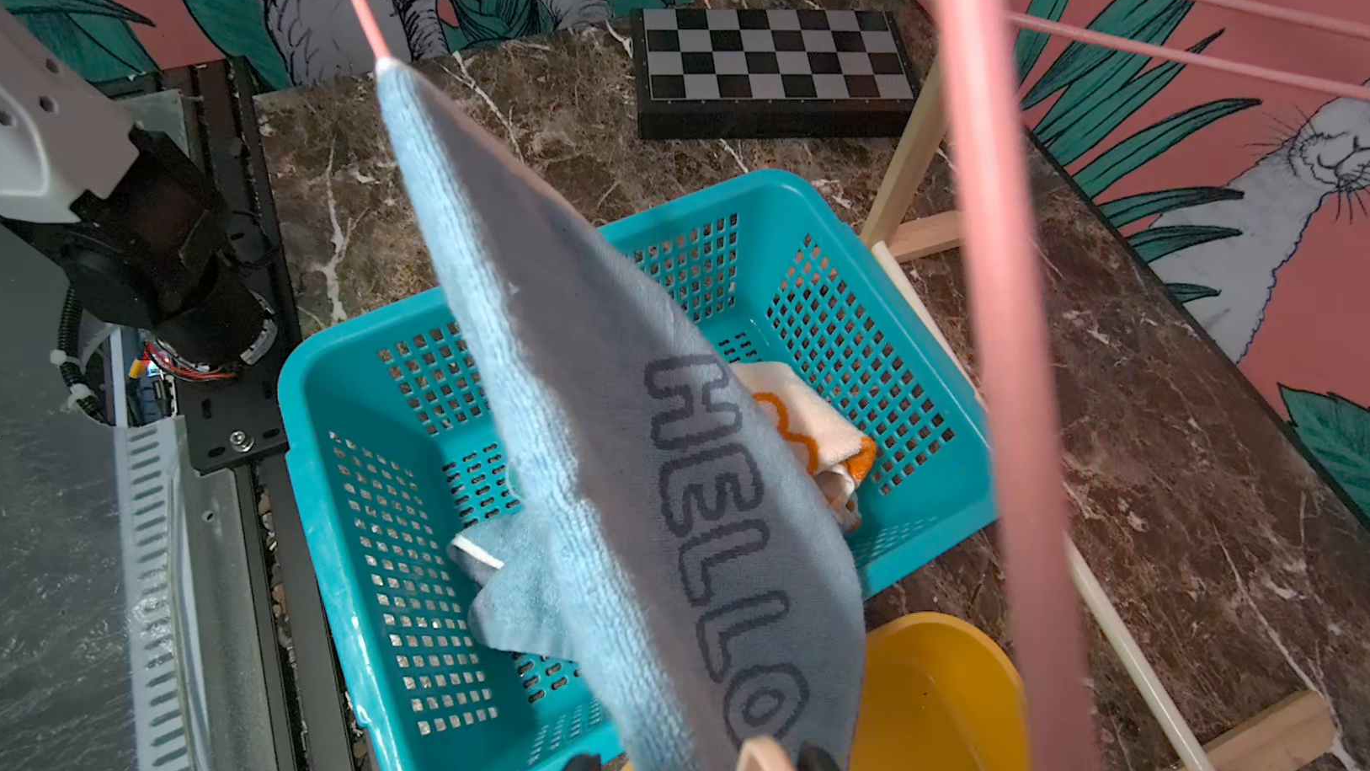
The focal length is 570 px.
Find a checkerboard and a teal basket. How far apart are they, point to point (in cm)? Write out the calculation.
Checkerboard: pixel (738, 71), depth ≈ 54.1 cm
Teal basket: pixel (474, 717), depth ≈ 30.3 cm
Gap in the image plane ≈ 50.1 cm
Depth gap = 54.1 - 30.3 = 23.8 cm
Straight-line distance = √(gap in the image plane² + depth gap²) = √(50.1² + 23.8²) = 55.5 cm
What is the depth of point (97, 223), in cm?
28.7
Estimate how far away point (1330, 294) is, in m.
0.43
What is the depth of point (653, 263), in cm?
38.5
